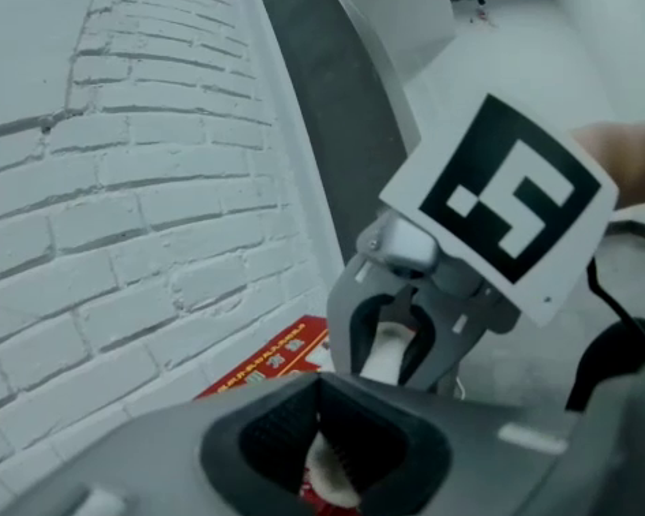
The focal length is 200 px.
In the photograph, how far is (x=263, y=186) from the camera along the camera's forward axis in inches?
15.02

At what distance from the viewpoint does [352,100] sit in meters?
0.372

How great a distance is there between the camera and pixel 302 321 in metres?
0.323

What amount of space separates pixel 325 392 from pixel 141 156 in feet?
1.154

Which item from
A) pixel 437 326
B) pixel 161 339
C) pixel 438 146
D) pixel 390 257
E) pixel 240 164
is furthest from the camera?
pixel 240 164

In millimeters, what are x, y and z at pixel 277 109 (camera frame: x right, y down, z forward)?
(-100, -349, 420)

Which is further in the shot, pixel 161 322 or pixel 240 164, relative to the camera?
pixel 240 164

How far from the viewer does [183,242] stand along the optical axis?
0.839ft

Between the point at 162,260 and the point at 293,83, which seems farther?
the point at 293,83

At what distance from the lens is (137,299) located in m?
0.198

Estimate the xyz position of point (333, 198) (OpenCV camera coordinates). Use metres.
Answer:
(0.026, -0.136, 0.462)

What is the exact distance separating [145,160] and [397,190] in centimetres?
32.6

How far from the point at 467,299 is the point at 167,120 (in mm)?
420

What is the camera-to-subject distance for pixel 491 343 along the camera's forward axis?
0.817 meters

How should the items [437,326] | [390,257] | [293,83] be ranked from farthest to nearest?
[293,83] → [437,326] → [390,257]

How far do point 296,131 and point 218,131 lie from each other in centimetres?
19.0

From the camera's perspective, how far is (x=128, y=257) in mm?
196

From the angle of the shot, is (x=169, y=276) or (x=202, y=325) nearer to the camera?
(x=169, y=276)

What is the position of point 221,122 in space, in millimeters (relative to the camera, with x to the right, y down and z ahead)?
(-179, -252, 315)

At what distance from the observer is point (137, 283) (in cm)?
20.1

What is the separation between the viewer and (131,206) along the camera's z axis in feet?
0.663

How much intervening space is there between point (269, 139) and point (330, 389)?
1.518ft

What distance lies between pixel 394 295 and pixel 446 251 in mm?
49
